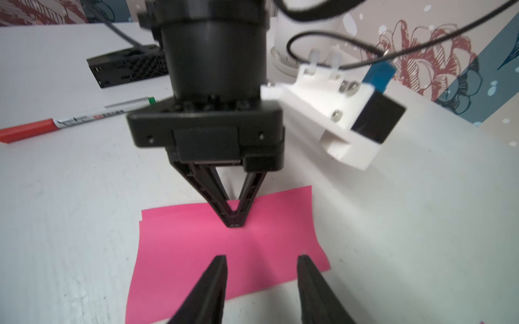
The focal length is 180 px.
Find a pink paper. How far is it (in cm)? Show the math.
Location: (184, 234)
Opposite edges: (134, 269), (313, 227)
Apparent size = sqrt((313 - 134)^2 + (269 - 227)^2) = 184 px
Real size: about 14.9 cm
Depth = focal length * real size / apparent size = 180 * 14.9 / 184 = 14.6 cm
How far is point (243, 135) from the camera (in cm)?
7.6
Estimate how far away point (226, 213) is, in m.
0.142
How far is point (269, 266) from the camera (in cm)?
14.7
